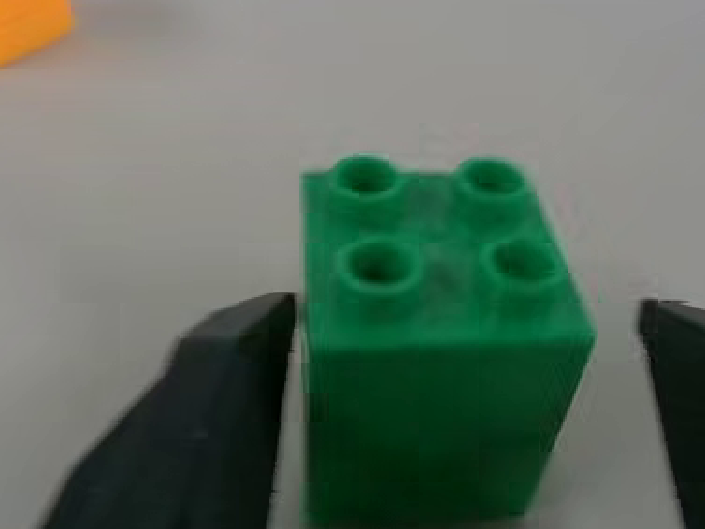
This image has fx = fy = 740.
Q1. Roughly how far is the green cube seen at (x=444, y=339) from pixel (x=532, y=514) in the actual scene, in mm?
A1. approx 41 mm

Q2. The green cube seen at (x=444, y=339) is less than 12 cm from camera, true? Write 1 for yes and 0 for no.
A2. 1

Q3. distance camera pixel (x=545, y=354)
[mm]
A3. I'd say 83 mm.

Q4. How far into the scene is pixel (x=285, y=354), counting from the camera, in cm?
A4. 10 cm.

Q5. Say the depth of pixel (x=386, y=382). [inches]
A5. 3 in or so.

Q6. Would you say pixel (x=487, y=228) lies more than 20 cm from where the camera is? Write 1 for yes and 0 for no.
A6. 0

